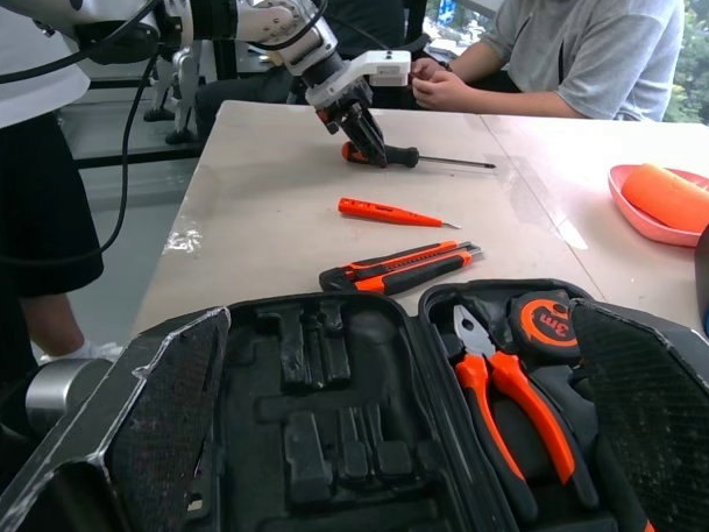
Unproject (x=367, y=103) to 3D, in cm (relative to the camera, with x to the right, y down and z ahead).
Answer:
(1.4, -17.8, 50.0)

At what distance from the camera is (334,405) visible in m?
0.27

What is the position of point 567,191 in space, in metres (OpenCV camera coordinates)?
(0.240, -0.084, 0.516)

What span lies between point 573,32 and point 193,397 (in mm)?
1099

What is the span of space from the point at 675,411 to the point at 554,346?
0.810 ft

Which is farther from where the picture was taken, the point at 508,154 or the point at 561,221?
the point at 508,154

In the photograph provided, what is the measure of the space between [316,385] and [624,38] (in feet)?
3.00

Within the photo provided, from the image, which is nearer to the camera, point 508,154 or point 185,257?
point 185,257

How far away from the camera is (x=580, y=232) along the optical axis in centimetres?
45.3

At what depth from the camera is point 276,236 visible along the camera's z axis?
1.397 feet

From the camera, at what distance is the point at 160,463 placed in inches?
2.63

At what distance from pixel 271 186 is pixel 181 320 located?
42.2cm

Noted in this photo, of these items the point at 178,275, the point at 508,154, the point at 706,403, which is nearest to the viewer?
the point at 706,403

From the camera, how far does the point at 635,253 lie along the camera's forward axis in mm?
435

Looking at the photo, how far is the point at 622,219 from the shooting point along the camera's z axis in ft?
1.57

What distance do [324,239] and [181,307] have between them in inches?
5.53

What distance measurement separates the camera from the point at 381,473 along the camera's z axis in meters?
0.24

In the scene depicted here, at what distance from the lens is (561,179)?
0.54 metres

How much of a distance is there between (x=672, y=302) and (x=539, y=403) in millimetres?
206

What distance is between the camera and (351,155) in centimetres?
53.2

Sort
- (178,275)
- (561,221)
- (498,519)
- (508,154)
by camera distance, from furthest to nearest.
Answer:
1. (508,154)
2. (561,221)
3. (178,275)
4. (498,519)

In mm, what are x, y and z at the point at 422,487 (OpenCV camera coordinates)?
(35, 114, 236)

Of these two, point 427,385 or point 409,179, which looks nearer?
point 427,385
